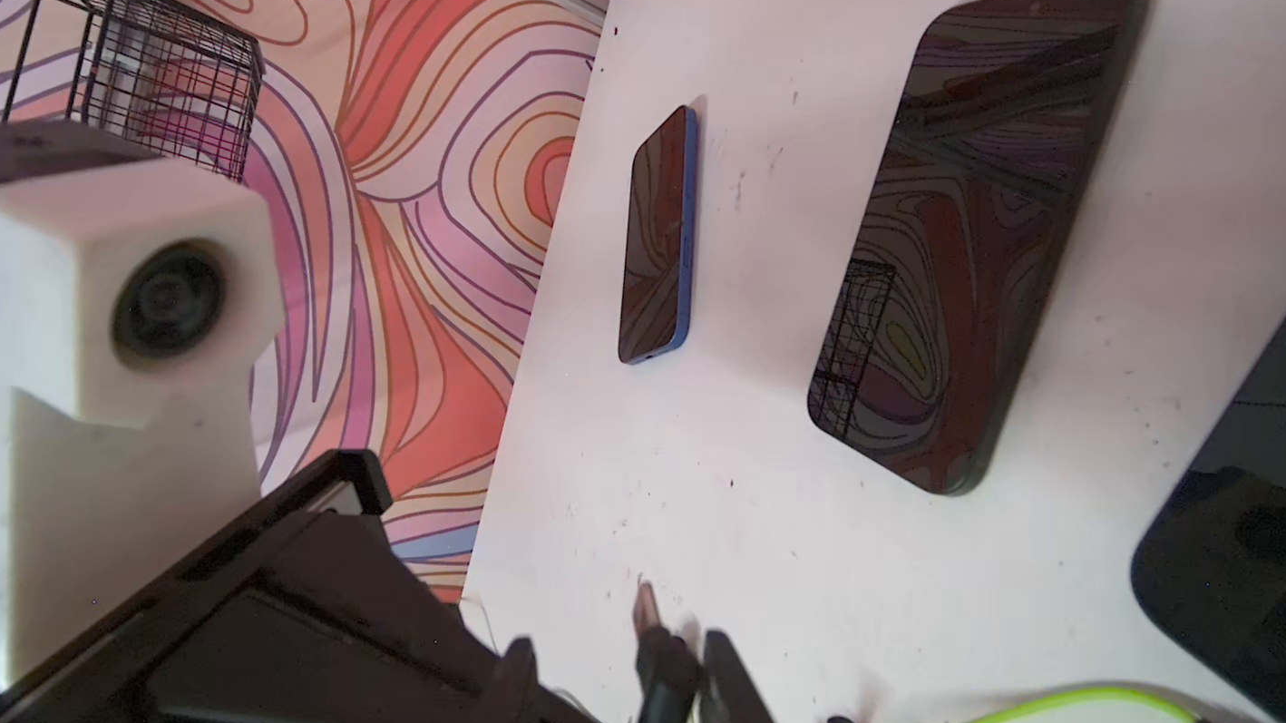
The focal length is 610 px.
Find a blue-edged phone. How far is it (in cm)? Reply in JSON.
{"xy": [666, 163], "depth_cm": 39.4}
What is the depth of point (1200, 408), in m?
0.141
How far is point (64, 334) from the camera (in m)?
0.085
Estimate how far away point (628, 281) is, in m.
0.413
